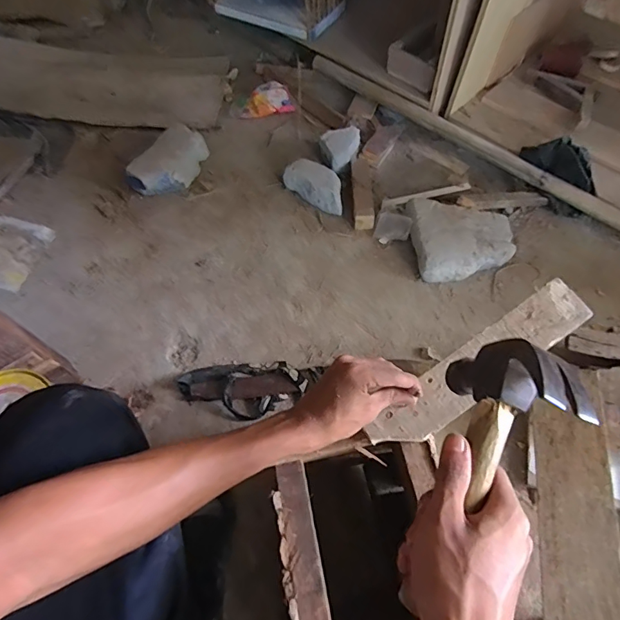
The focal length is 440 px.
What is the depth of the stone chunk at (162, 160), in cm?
106.0
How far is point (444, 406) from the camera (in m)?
0.48
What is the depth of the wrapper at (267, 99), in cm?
120.4
